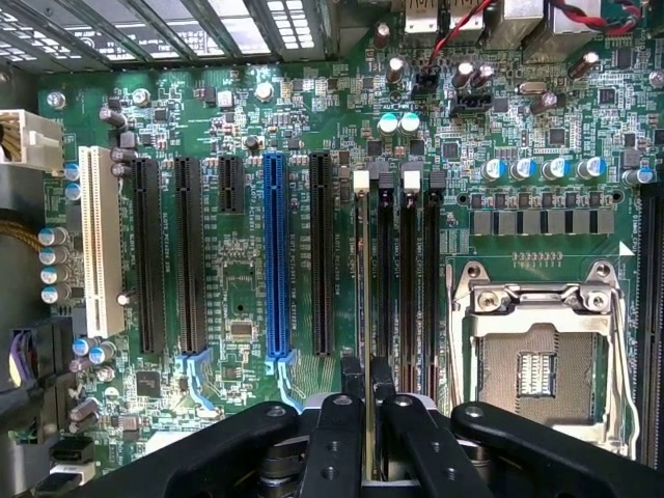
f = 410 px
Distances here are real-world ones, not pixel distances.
- Distance between the point at <312, 68> and the point at <241, 329> please
- Straight-line distance, the point at <312, 68> to the point at <241, 329>: 0.124 m.
- whats closer to the camera the point at <288, 43> or the point at <243, 355>
- Of the point at <288, 43> and the point at <243, 355>, the one in front from the camera's view is the point at <288, 43>.
- how far apart the point at <288, 43> and the point at <243, 355>
- From the point at <288, 43> to the point at <243, 355> it is 0.139 m.
- How far away from the viewer does the point at <125, 94> sit?
- The range from the camera to the point at <125, 94> is 0.190 m.
- Distance of the point at <241, 329> from the lens?
- The camera sees the point at <241, 329> at a depth of 0.193 m.
